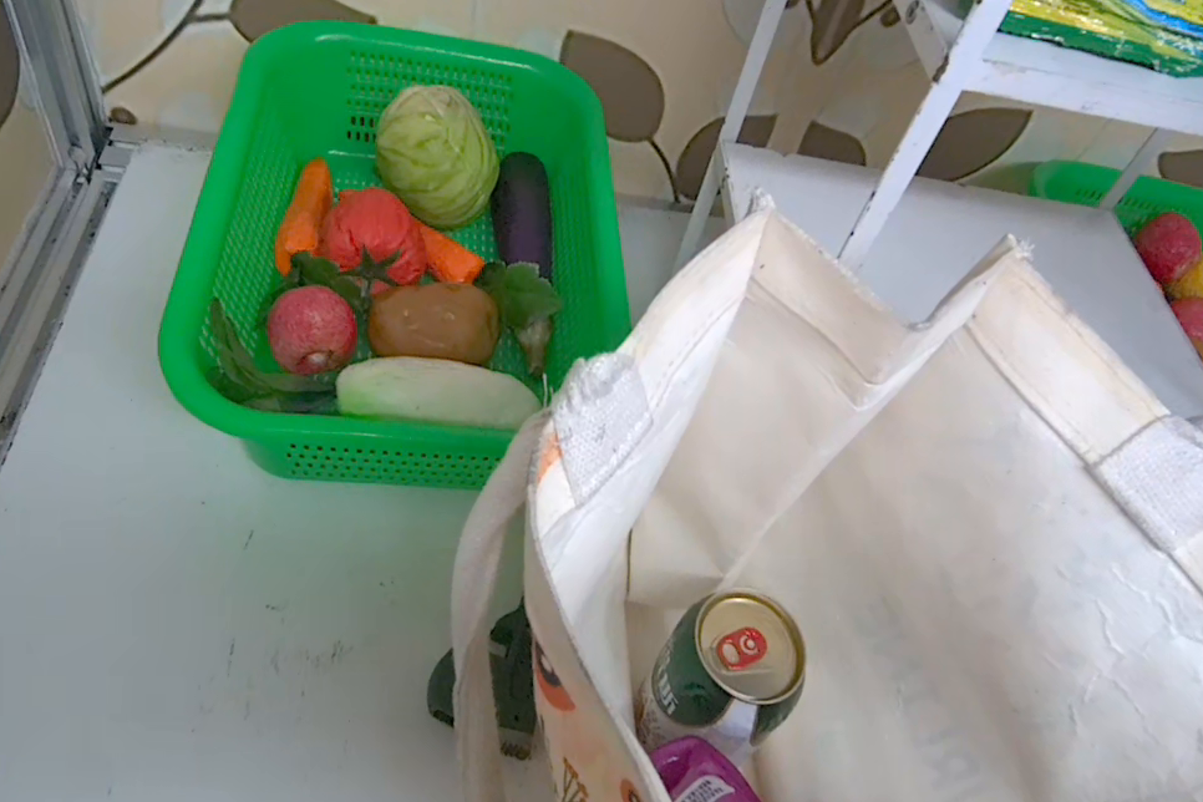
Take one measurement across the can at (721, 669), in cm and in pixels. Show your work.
Physical span ≈ 7.1 cm
Opposite edges: (653, 670), (804, 668)
Span in the image = √((804 - 653)² + (670 - 668)²) = 151 px
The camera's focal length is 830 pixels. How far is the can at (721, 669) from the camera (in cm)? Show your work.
Depth = focal length × physical span / span in the image = 830 × 7.1 / 151 = 39.0 cm
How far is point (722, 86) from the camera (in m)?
0.709
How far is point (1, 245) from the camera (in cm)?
61.4
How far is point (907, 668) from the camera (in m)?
0.398
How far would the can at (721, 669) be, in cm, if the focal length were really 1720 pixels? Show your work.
Depth = focal length × physical span / span in the image = 1720 × 7.1 / 151 = 80.9 cm
